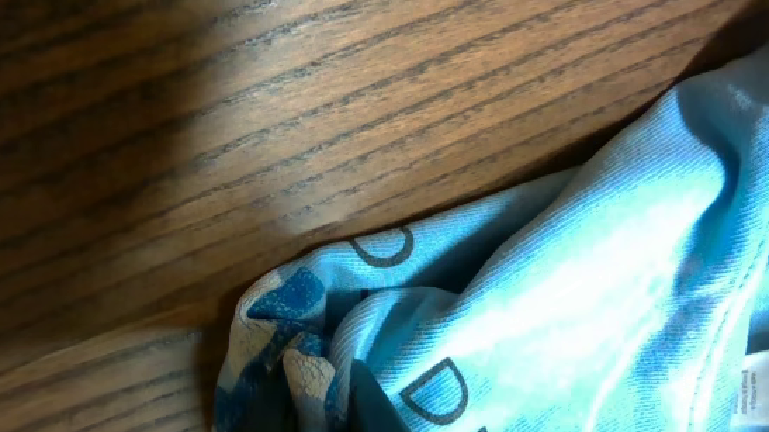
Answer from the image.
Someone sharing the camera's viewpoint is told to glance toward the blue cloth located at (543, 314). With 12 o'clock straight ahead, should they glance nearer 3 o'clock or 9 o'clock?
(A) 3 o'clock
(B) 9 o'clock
A
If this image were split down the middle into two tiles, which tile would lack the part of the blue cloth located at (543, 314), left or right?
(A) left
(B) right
A
